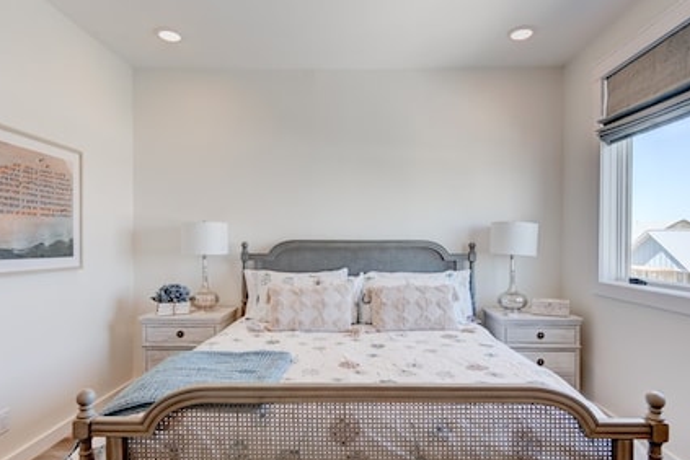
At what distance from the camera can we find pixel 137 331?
138 inches

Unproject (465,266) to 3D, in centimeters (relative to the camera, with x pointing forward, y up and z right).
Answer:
(340, -31, 98)

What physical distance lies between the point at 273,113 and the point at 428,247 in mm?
1671

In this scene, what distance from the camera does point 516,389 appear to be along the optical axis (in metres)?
1.29

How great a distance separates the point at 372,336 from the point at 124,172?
2.41 m

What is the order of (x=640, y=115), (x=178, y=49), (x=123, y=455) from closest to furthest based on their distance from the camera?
(x=123, y=455), (x=640, y=115), (x=178, y=49)

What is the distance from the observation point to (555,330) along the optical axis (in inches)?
117

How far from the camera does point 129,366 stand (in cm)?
344

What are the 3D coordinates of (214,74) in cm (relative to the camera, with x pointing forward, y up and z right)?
(357, 126, -107)

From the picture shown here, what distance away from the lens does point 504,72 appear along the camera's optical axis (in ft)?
11.4

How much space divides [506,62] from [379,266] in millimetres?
1883

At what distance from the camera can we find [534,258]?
3462 millimetres

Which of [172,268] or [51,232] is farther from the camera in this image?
[172,268]

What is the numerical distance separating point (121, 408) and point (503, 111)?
329 cm

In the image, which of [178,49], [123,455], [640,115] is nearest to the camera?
[123,455]

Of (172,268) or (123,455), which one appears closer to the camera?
(123,455)

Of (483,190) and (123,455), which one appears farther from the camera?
(483,190)

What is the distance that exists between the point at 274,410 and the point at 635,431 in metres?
1.11

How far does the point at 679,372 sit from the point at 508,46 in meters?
2.35

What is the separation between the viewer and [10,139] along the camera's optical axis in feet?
7.63

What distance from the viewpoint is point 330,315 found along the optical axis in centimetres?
273

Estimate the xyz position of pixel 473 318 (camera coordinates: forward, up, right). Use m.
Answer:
(3.23, -0.70, 1.00)

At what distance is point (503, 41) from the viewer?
119 inches
